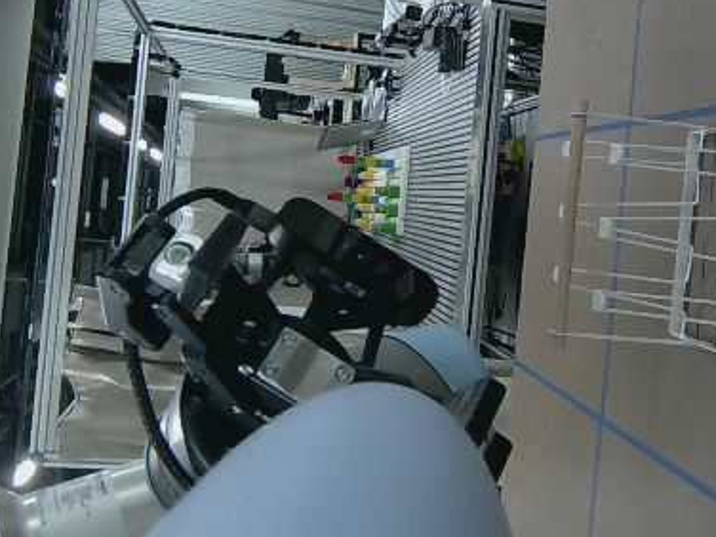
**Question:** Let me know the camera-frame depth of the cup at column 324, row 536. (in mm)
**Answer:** That's 133 millimetres.

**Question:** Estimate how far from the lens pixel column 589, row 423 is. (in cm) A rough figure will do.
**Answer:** I'd say 121 centimetres.

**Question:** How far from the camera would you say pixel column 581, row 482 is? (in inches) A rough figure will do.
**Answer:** Its depth is about 48 inches.

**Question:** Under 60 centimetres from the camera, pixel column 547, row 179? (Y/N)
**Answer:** N

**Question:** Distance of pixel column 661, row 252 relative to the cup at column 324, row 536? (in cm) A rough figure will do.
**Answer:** Around 96 centimetres, point to point.

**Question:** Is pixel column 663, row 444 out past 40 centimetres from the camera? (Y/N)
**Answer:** Y

